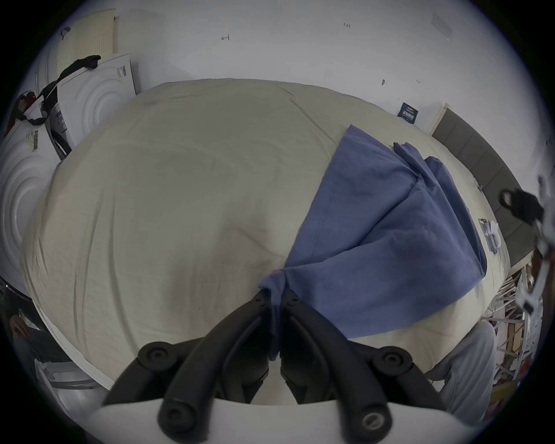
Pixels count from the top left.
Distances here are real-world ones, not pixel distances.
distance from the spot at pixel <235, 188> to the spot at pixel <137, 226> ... 12.3 cm
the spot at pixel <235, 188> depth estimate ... 18.3 cm
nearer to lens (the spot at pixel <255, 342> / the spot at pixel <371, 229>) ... the spot at pixel <255, 342>
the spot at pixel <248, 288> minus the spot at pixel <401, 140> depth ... -27.6 cm
